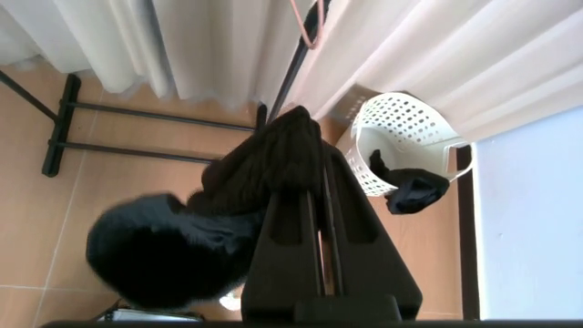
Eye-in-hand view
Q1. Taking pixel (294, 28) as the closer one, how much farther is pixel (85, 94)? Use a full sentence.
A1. The depth of pixel (85, 94) minus the depth of pixel (294, 28) comes out to 39.6 cm.

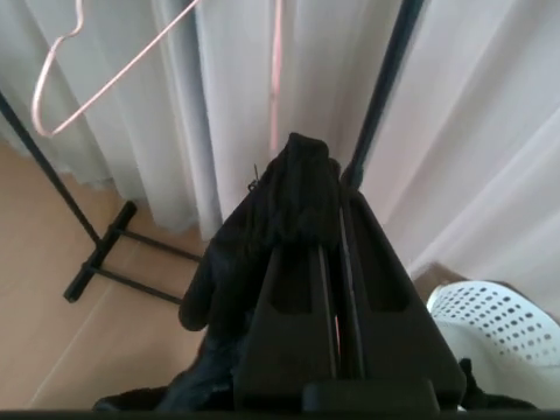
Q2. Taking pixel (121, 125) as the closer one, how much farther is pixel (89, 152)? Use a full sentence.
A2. The depth of pixel (89, 152) minus the depth of pixel (121, 125) comes out to 26.6 cm.

